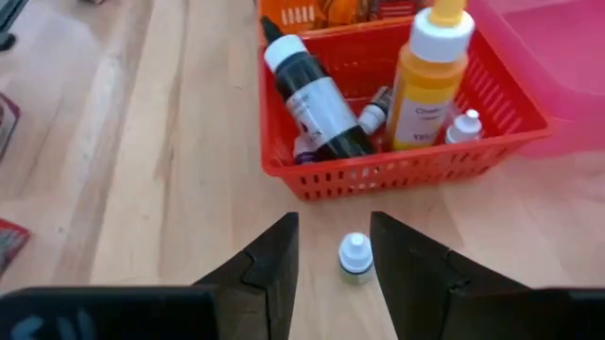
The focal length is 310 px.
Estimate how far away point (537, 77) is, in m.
0.16
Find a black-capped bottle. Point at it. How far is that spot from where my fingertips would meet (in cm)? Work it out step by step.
Where the fingertips would meet: at (334, 224), depth: about 10.9 cm
Black-capped bottle: at (319, 110), depth: about 18.5 cm
Forward = object depth - fingertip depth = 18.5 - 10.9 = 7.6 cm
Right of the fingertips: about -0.1 cm
Down from the fingertips: about -5.6 cm
Straight-line distance = sqrt(forward^2 + right^2 + down^2) = sqrt(7.6^2 + (-0.1)^2 + (-5.6)^2) = 9.4 cm
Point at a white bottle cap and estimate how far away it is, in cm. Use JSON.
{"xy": [463, 132], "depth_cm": 17.4}
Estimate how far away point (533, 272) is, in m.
0.17
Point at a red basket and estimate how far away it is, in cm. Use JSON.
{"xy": [355, 51], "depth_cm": 22.1}
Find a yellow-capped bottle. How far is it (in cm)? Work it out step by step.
Pixel: (433, 58)
Opposite edges: (398, 68), (460, 81)
Span in the image = sqrt((460 - 398)^2 + (81 - 68)^2) = 63 px
True span: about 3.1 cm
Depth = focal length * true span / span in the image = 310 * 3.1 / 63 = 15.3 cm
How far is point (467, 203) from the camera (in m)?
0.20
